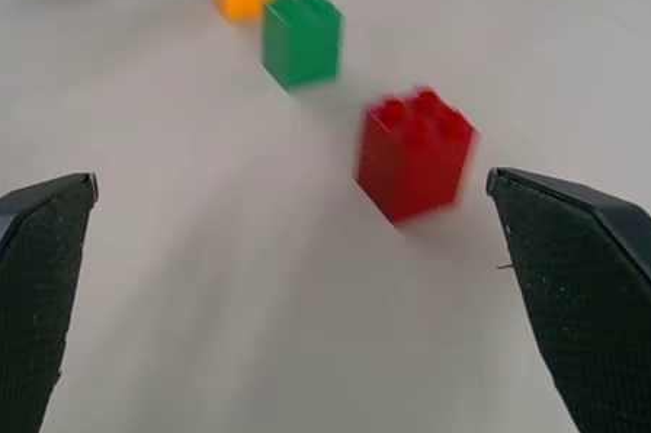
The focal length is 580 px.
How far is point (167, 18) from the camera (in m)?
0.380
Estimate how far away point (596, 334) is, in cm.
7.2
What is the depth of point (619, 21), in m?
0.358
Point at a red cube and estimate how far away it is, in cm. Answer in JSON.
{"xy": [417, 140], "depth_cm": 21.0}
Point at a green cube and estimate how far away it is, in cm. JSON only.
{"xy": [301, 28], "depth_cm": 28.7}
